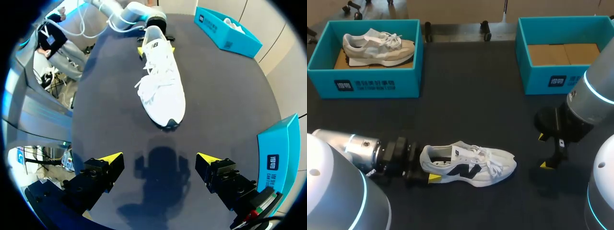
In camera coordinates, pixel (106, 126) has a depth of 9.9in.
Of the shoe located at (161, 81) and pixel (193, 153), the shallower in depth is the shoe located at (161, 81).
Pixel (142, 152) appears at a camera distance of 9.2in.
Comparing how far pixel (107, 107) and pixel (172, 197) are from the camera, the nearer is pixel (172, 197).
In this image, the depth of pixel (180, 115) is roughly 8.1in.
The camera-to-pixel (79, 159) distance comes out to 8.8in.
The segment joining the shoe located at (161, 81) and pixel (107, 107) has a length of 6.9in.
